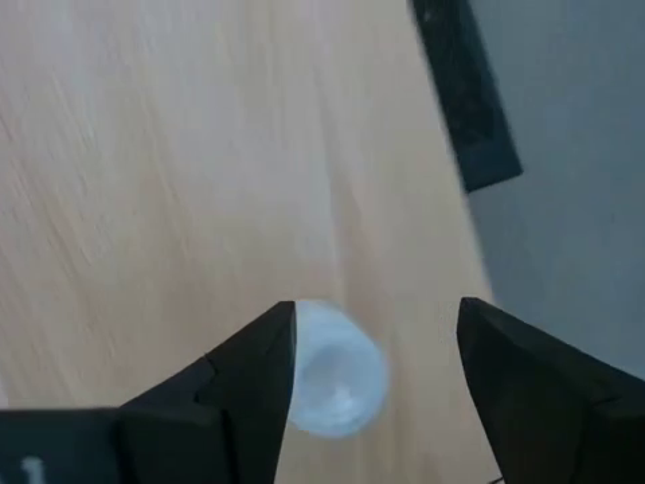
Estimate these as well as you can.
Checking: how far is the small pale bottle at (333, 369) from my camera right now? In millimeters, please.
177
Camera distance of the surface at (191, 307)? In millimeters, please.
174
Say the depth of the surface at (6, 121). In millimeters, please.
165
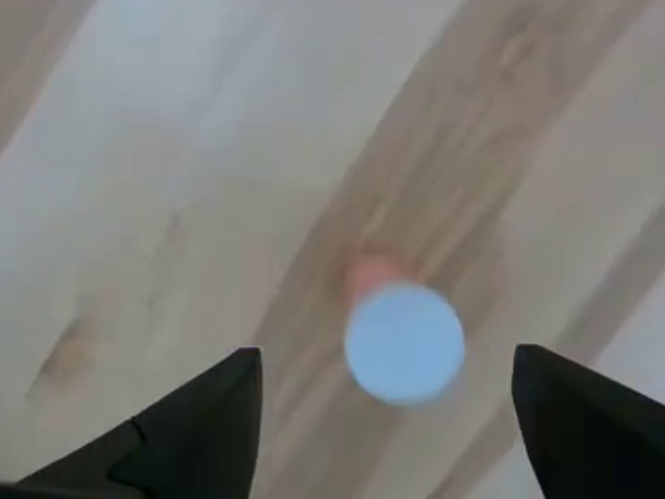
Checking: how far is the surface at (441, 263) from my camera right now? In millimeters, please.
184
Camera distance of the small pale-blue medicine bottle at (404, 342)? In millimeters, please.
125
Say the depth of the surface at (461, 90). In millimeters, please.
176
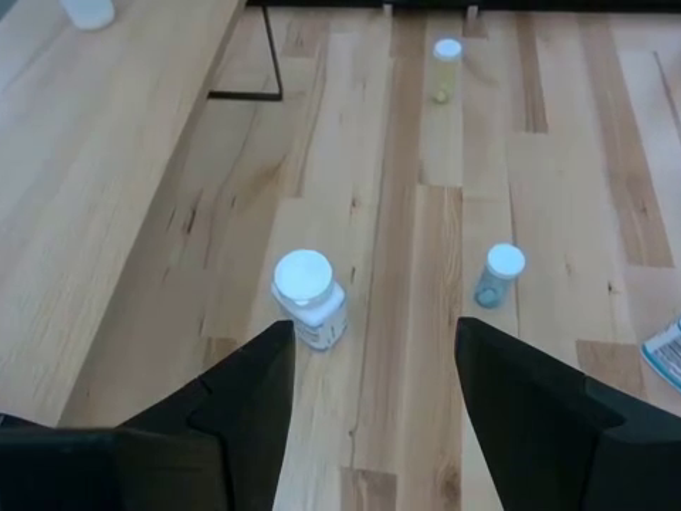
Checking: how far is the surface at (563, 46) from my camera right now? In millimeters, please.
548
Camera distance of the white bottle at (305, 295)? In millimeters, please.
300
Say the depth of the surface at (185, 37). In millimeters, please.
346
